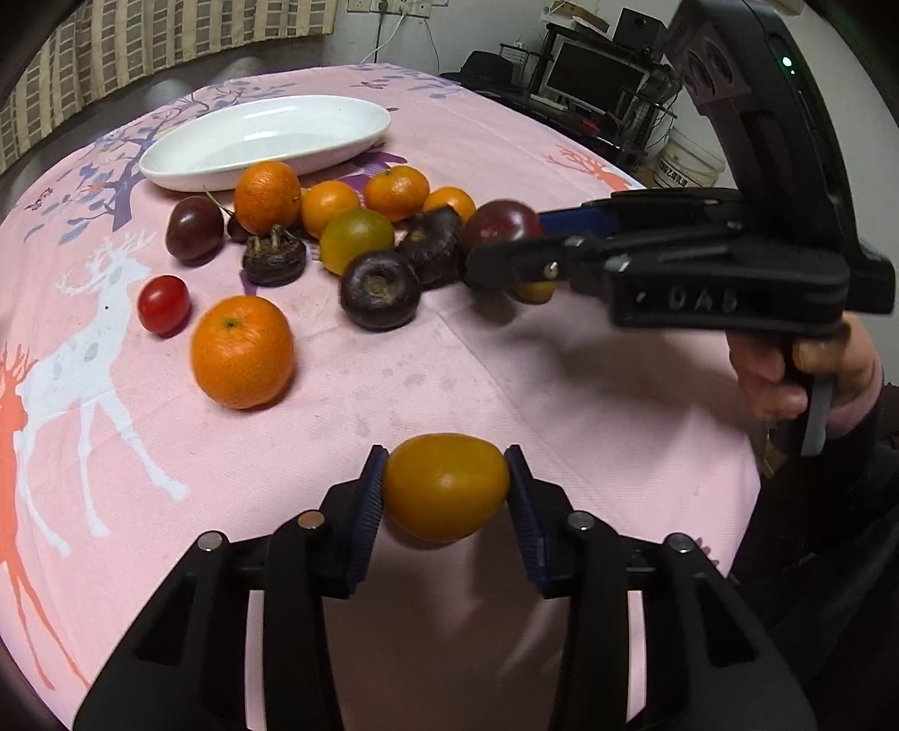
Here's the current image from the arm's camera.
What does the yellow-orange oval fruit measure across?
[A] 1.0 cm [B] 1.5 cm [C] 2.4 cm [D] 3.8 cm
[D]
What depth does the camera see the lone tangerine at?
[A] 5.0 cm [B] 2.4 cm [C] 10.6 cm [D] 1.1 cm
[C]
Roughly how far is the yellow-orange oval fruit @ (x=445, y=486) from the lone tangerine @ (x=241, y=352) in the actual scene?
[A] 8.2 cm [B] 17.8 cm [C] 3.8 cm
[A]
